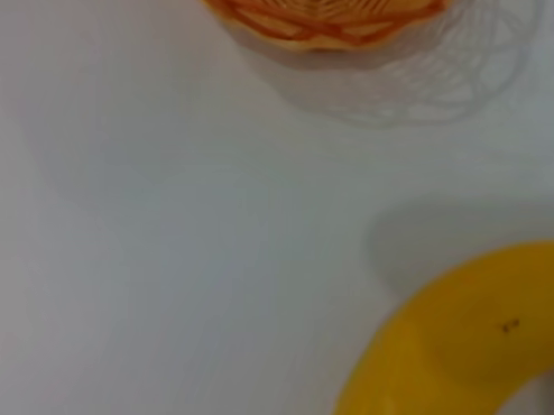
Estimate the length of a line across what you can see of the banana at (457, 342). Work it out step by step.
Physical span ~ 3.8 cm
Edge pixels: (419, 292), (503, 403)
Span in the image = sqrt((503 - 419)**2 + (403 - 292)**2) = 139 px
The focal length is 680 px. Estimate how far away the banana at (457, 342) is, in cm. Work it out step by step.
Depth = focal length * physical span / span in the image = 680 * 3.8 / 139 = 18.6 cm
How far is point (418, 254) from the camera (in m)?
0.222
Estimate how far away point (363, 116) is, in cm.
24.6
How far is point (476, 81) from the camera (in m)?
0.246
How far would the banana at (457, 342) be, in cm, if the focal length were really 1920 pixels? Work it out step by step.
Depth = focal length * physical span / span in the image = 1920 * 3.8 / 139 = 52.5 cm
